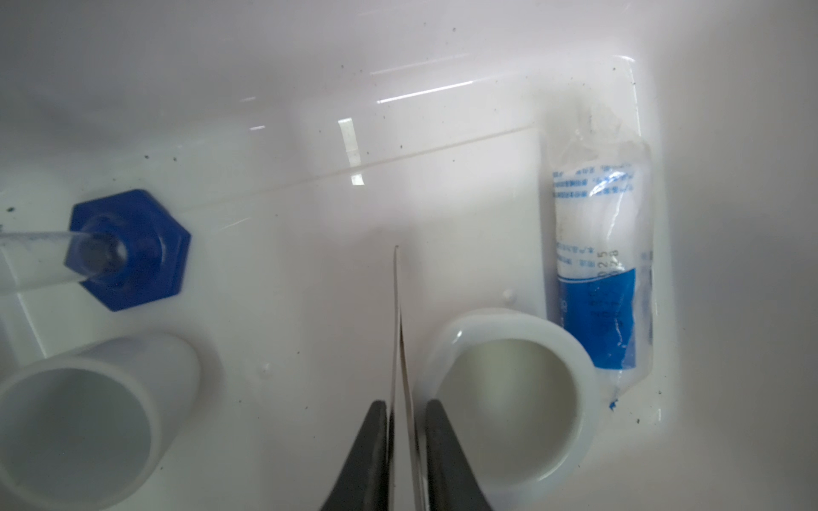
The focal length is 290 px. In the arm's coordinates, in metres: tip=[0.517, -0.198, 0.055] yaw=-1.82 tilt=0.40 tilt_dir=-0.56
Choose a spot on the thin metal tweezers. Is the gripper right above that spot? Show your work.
Thin metal tweezers: at (401, 354)
Where the gripper would land: (394, 367)
Gap right in the image: about 0.003 m
Gap up in the image: about 0.006 m
Image right, in the arm's axes = (cos(yaw), sin(yaw)) = (cos(-1.82), sin(-1.82)) = (-0.247, -0.969)
Image up, in the arm's axes = (-sin(yaw), cos(yaw)) = (0.969, -0.247)
Move = gap right * image right + gap up * image up = 0.003 * (-0.247, -0.969) + 0.006 * (0.969, -0.247) = (0.005, -0.004) m
Goal = tip + move = (0.517, -0.198) + (0.005, -0.004) = (0.522, -0.202) m
Length of the move = sqrt(0.005^2 + (-0.004)^2) = 0.006 m
Lined up (within 0.02 m)? 0.006 < 0.02, so yes
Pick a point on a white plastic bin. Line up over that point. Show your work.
White plastic bin: at (310, 211)
Where the gripper would land: (394, 367)
Gap right in the image: about -0.034 m
Gap up in the image: about 0.066 m
Image right, in the arm's axes = (cos(yaw), sin(yaw)) = (cos(-1.82), sin(-1.82)) = (-0.247, -0.969)
Image up, in the arm's axes = (-sin(yaw), cos(yaw)) = (0.969, -0.247)
Move = gap right * image right + gap up * image up = -0.034 * (-0.247, -0.969) + 0.066 * (0.969, -0.247) = (0.072, 0.017) m
Goal = tip + move = (0.517, -0.198) + (0.072, 0.017) = (0.589, -0.181) m
Length of the move = sqrt(0.072^2 + 0.017^2) = 0.074 m
Already lined up (within 0.02 m)? 0.074 >= 0.02, so no
